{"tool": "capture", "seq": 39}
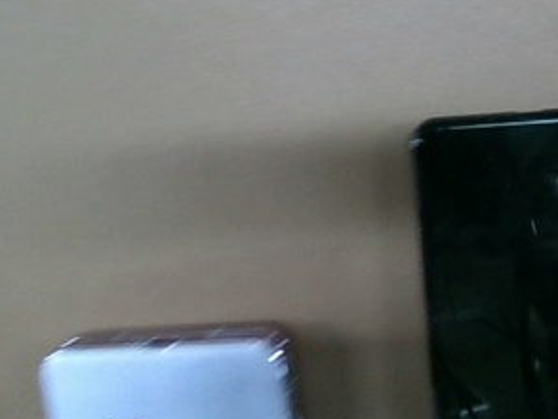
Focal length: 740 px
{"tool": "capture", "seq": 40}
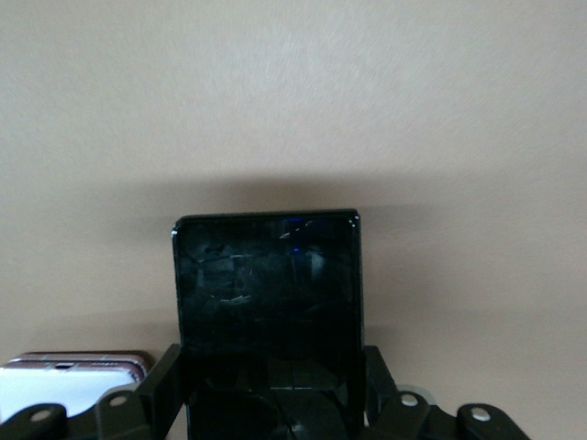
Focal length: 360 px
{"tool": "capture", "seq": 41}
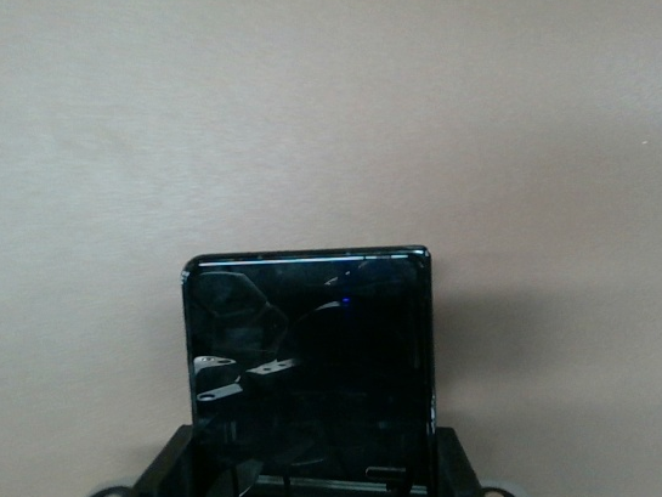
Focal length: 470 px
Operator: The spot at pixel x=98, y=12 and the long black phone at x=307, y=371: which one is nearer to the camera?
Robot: The long black phone at x=307, y=371
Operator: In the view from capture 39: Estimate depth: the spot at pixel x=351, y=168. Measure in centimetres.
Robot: 22.0 centimetres
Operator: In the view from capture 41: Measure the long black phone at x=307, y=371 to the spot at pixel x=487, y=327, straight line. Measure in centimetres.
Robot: 7.8 centimetres
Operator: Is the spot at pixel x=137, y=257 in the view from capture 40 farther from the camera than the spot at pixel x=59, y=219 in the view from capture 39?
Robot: No
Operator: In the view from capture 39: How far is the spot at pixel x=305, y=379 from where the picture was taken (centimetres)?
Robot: 24.0 centimetres
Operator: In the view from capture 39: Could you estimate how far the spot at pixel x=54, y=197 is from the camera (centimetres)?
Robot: 24.1 centimetres
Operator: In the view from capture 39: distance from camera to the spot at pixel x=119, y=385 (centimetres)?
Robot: 23.6 centimetres
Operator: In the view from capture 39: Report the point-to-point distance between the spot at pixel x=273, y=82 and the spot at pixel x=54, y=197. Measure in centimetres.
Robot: 7.7 centimetres
